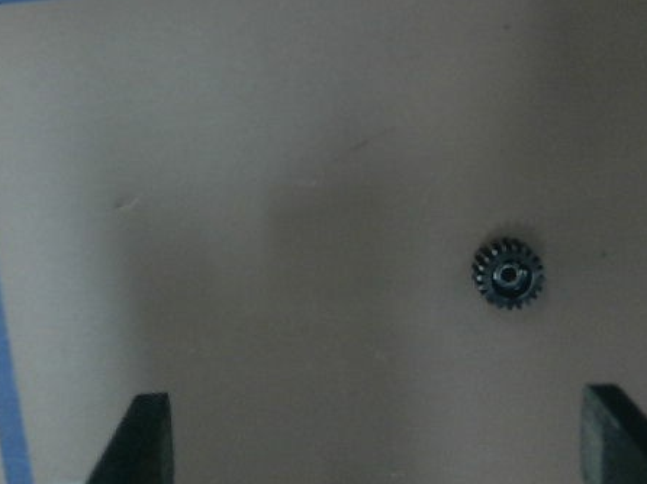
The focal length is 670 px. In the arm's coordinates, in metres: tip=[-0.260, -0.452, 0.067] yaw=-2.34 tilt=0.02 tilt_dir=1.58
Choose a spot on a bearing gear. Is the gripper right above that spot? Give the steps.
Bearing gear: at (507, 265)
Where the gripper would land: (359, 309)
Offset right in the image: about 0.048 m
Offset up in the image: about 0.015 m
Image right, in the arm's axes = (cos(yaw), sin(yaw)) = (cos(-2.34), sin(-2.34)) = (-0.696, -0.718)
Image up, in the arm's axes = (-sin(yaw), cos(yaw)) = (0.718, -0.696)
Move = offset right * image right + offset up * image up = 0.048 * (-0.696, -0.718) + 0.015 * (0.718, -0.696) = (-0.023, -0.045) m
New position = tip + move = (-0.260, -0.452) + (-0.023, -0.045) = (-0.283, -0.497) m
Distance to move = sqrt((-0.023)^2 + (-0.045)^2) = 0.051 m
Lined up (within 0.02 m)? 0.051 >= 0.02, so no
